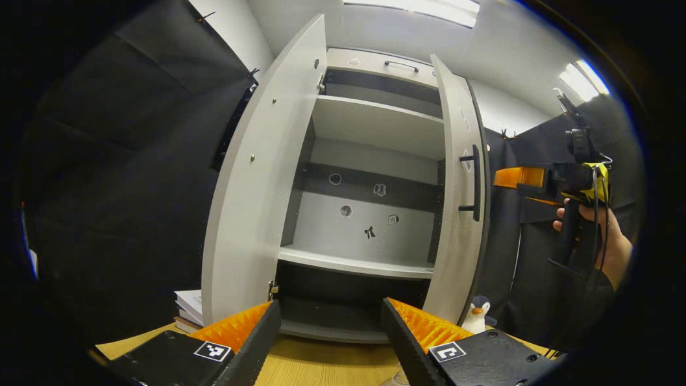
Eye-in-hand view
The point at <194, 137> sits twenty-six inches from the camera.
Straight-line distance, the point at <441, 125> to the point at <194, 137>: thirty-six inches.
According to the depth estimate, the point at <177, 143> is twenty-three inches from the camera.
